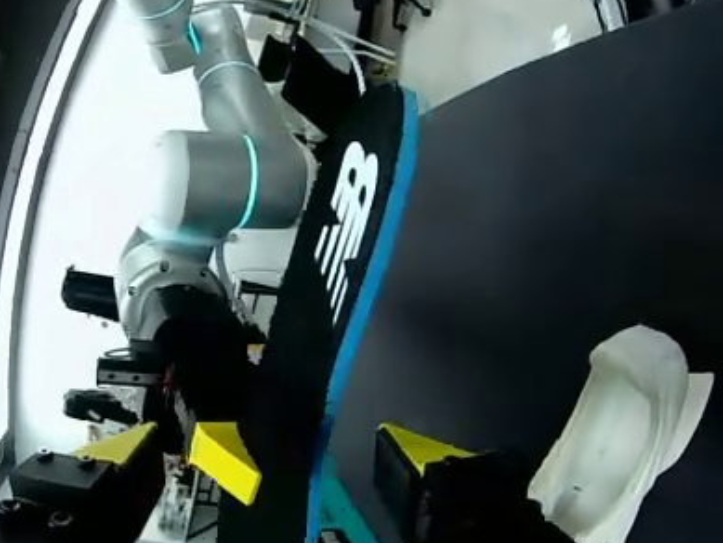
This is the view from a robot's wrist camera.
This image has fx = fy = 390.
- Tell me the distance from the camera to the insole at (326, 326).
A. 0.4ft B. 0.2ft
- A
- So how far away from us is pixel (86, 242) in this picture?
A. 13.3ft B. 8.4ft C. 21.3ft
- B
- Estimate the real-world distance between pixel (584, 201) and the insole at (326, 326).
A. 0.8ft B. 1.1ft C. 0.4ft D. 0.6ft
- B
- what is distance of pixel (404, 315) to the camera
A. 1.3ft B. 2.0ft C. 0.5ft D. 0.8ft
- B
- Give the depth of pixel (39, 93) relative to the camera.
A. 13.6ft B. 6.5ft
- B
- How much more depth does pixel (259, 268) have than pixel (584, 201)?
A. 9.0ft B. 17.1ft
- A
